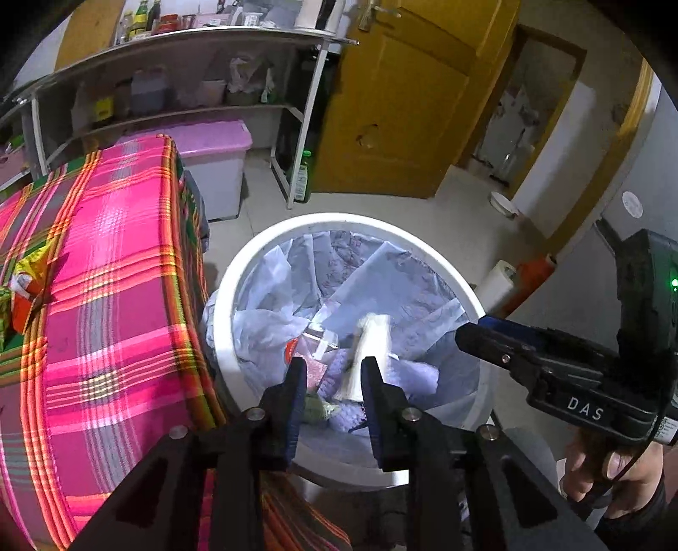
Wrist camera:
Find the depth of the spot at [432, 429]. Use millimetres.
69 mm
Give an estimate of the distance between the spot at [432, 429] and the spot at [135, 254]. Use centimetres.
19.5 cm
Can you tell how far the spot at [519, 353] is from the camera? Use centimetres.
11.1 cm
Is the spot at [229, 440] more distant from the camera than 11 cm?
No
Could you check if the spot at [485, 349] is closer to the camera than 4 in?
No
